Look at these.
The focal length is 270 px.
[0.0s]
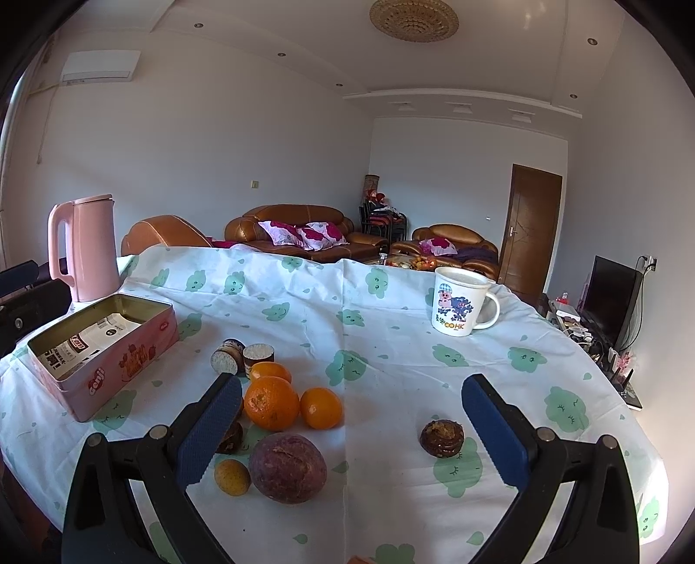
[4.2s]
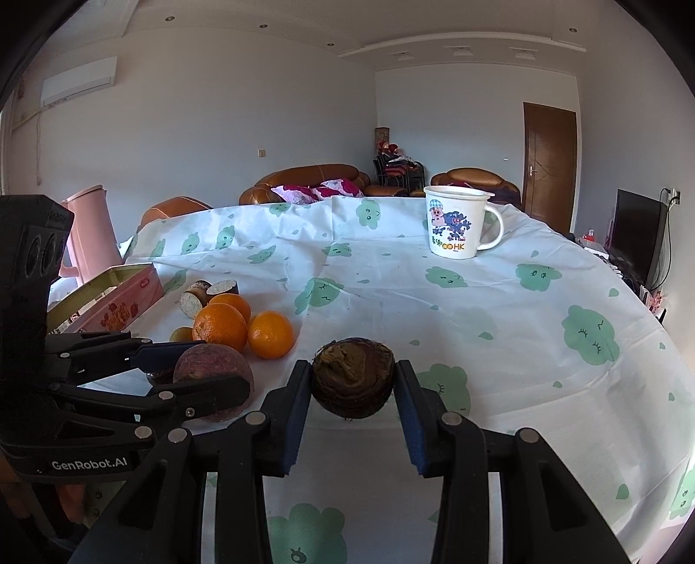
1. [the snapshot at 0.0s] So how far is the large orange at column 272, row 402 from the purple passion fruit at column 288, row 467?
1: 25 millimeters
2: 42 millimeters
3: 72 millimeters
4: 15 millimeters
3
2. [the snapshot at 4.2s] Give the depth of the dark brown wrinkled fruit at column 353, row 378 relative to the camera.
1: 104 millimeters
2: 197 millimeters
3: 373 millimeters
1
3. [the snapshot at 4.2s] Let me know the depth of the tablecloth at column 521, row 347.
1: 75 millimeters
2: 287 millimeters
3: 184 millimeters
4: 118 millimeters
3
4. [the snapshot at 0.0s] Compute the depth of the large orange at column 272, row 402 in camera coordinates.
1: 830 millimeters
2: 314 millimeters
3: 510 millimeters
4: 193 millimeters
4
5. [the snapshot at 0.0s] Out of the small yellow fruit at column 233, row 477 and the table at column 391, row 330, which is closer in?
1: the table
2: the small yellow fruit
2
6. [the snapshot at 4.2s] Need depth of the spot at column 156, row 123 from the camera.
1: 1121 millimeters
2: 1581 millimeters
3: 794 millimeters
2
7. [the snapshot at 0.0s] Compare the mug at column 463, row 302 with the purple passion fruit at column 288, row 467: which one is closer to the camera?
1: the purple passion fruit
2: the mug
1
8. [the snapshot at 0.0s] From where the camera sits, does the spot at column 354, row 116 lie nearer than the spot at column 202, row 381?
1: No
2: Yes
1
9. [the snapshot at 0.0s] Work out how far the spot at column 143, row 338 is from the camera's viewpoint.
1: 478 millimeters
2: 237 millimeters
2
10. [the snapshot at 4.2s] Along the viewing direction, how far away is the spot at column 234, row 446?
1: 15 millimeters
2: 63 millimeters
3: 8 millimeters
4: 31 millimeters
2
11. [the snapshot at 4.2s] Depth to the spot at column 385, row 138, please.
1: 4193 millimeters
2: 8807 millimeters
1
